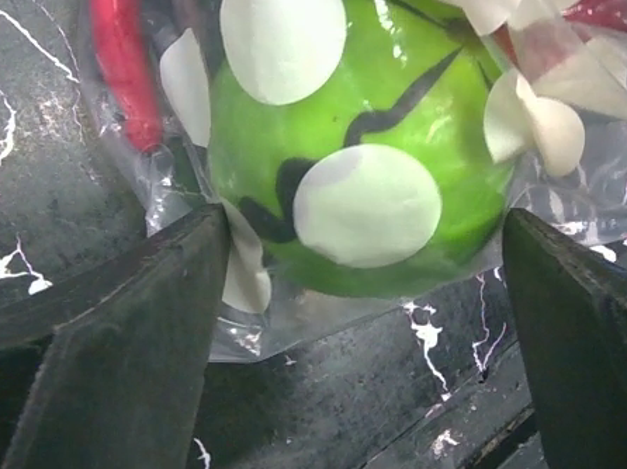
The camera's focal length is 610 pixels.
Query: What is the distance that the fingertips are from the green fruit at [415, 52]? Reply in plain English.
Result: 5.4 centimeters away.
